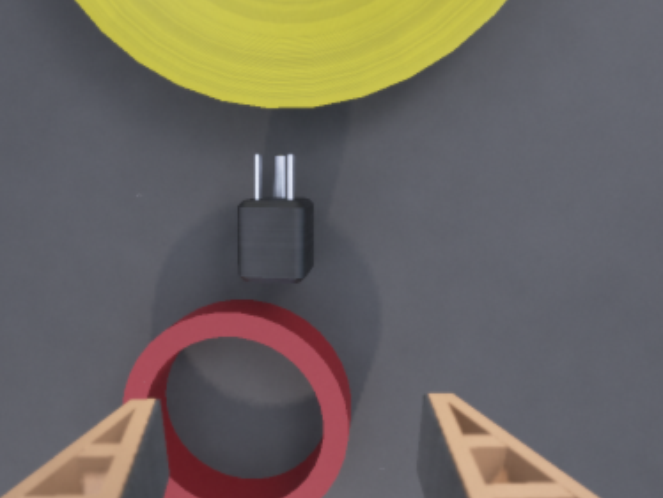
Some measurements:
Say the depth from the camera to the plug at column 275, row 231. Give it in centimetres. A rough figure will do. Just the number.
21
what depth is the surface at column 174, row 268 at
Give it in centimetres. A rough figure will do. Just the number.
25
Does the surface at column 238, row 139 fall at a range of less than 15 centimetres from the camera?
no
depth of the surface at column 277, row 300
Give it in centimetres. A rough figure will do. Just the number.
25
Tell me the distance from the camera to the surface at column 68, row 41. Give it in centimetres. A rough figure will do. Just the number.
24
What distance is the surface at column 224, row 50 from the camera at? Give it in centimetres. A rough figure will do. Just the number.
22
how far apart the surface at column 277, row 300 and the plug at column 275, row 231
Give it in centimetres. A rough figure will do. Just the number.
5
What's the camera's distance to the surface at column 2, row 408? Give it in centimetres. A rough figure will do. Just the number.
27
